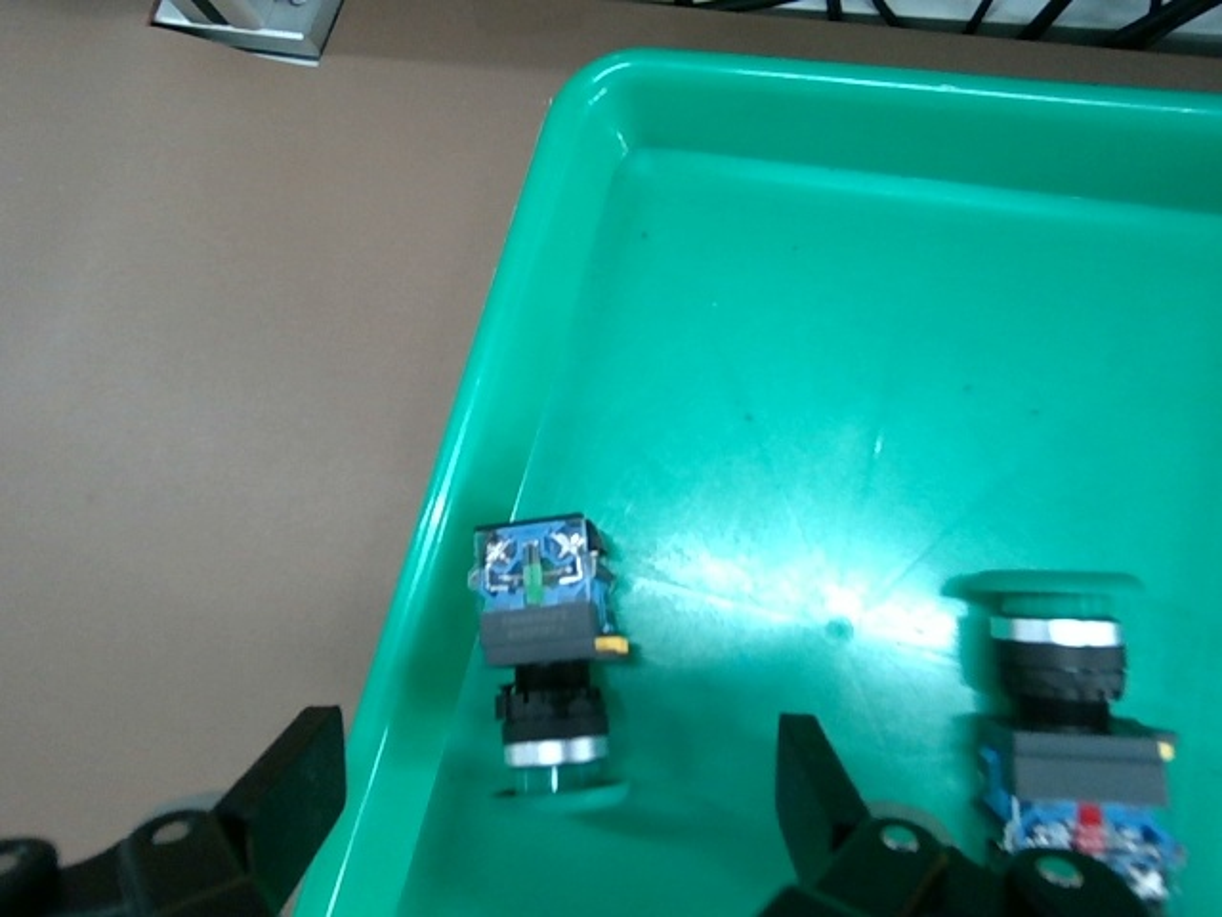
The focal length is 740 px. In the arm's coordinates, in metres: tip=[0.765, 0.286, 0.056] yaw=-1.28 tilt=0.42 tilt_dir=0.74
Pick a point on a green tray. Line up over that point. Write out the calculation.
Green tray: at (503, 381)
Spot straight below the gripper: (600, 718)
Gap right in the image ≈ -0.031 m
Gap up in the image ≈ 0.099 m
Image right, in the arm's axes = (cos(yaw), sin(yaw)) = (cos(-1.28), sin(-1.28)) = (0.287, -0.958)
Image up, in the arm's axes = (-sin(yaw), cos(yaw)) = (0.958, 0.287)
Move = gap right * image right + gap up * image up = -0.031 * (0.287, -0.958) + 0.099 * (0.958, 0.287) = (0.086, 0.058) m
Goal = tip + move = (0.765, 0.286) + (0.086, 0.058) = (0.851, 0.344) m
Length of the move = sqrt(0.086^2 + 0.058^2) = 0.104 m
Lined up before moving (within 0.02 m)? 0.104 >= 0.02, so no
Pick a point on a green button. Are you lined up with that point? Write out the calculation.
Green button: at (543, 640)
Spot straight below the gripper: (600, 718)
Gap right in the image ≈ -0.014 m
Gap up in the image ≈ 0.020 m
Image right, in the arm's axes = (cos(yaw), sin(yaw)) = (cos(-1.28), sin(-1.28)) = (0.287, -0.958)
Image up, in the arm's axes = (-sin(yaw), cos(yaw)) = (0.958, 0.287)
Move = gap right * image right + gap up * image up = -0.014 * (0.287, -0.958) + 0.020 * (0.958, 0.287) = (0.015, 0.019) m
Goal = tip + move = (0.765, 0.286) + (0.015, 0.019) = (0.780, 0.305) m
Length of the move = sqrt(0.015^2 + 0.019^2) = 0.024 m
Lined up (within 0.02 m)? 0.024 >= 0.02, so no
